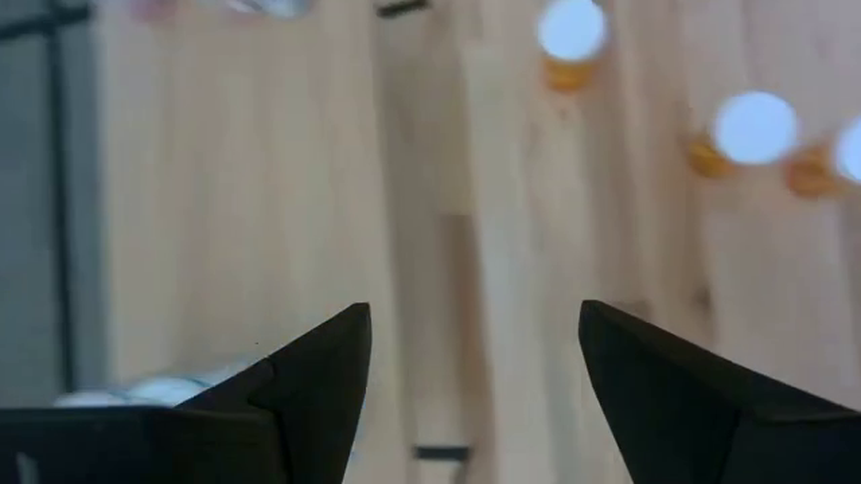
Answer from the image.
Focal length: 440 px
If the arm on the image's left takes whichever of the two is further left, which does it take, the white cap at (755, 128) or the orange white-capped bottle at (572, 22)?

the orange white-capped bottle

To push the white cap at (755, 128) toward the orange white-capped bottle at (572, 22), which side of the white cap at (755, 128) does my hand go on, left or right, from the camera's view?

right

